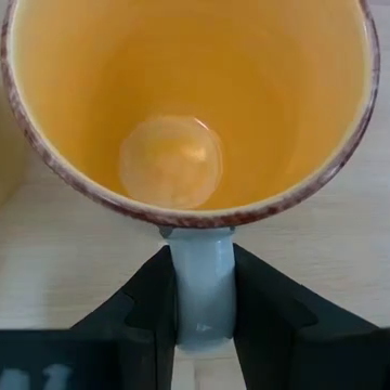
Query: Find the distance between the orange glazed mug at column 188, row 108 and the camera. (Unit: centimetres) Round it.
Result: 13
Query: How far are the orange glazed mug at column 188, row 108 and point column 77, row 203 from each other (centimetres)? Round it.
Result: 7
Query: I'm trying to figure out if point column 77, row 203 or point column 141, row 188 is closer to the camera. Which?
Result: point column 141, row 188
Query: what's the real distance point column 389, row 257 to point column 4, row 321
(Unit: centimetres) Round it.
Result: 19
